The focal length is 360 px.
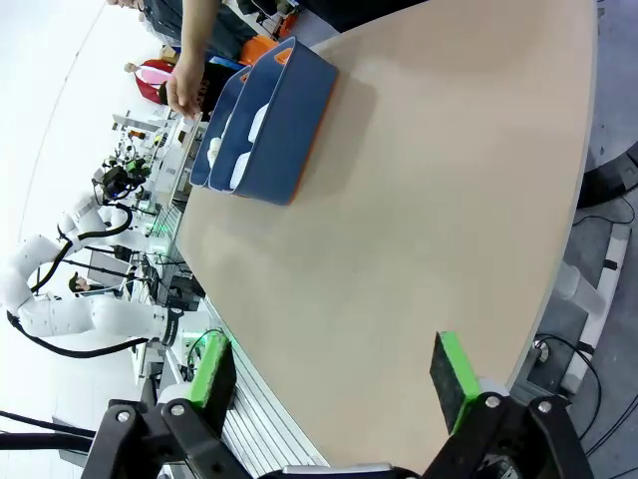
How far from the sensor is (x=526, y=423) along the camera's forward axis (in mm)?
90

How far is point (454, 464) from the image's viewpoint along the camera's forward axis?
0.074 m

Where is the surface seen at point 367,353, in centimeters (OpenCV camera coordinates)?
(5.0, 11.2, 36.4)

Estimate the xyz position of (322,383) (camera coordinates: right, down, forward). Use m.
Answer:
(0.003, 0.163, 0.410)

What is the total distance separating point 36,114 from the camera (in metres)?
3.641

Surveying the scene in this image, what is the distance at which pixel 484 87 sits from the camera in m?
0.314

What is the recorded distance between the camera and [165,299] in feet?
6.831

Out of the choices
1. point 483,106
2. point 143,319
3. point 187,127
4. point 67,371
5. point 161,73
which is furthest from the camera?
point 161,73

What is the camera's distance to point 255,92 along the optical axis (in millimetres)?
682

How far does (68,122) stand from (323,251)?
5437 millimetres

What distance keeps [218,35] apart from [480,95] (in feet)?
6.920

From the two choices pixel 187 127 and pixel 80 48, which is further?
pixel 80 48

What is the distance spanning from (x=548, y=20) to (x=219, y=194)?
33.58 inches

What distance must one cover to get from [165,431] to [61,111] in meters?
5.684

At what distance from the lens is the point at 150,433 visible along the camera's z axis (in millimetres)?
97

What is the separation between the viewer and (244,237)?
71.4cm

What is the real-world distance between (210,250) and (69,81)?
5.074m

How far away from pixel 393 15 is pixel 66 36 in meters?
5.451

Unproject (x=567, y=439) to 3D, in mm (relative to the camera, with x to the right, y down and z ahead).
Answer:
(69, 53, 72)

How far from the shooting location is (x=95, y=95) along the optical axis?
4.262 meters

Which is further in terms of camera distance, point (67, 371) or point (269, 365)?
point (67, 371)

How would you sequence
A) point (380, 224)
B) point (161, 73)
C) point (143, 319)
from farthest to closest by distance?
point (161, 73) → point (143, 319) → point (380, 224)

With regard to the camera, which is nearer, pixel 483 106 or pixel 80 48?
pixel 483 106
